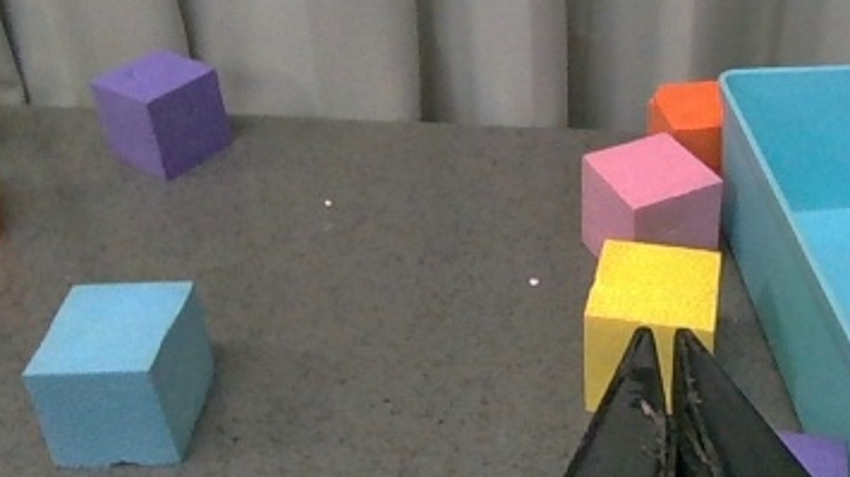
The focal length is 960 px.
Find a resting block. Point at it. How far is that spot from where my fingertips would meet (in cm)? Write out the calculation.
Where the fingertips would meet: pixel (633, 353), depth ≈ 10.0 cm
Resting block: pixel (161, 109), depth ≈ 62.5 cm
Forward = object depth − fingertip depth = 62.5 − 10.0 = 52.5 cm
Right of the fingertips ≈ -26.9 cm
Down from the fingertips ≈ -4.2 cm
Total distance = √(forward² + right² + down²) = √(52.5² + (-26.9)² + (-4.2)²) = 59.1 cm
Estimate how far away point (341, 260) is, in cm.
56.6
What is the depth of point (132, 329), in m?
0.425
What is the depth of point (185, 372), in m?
0.443
